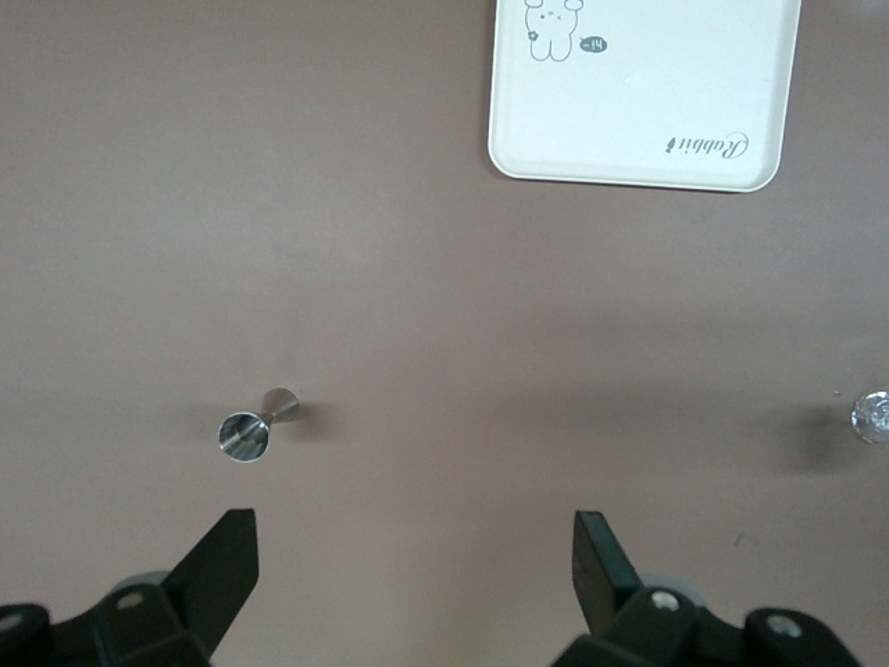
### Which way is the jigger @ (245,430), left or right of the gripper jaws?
Left.

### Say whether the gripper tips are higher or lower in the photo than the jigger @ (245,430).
Lower.

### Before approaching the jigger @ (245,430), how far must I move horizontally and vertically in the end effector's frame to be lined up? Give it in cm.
18.0 cm to the left and 5.1 cm down.

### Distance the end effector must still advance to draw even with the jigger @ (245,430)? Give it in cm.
33.1 cm.

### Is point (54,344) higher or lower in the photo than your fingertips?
Higher.

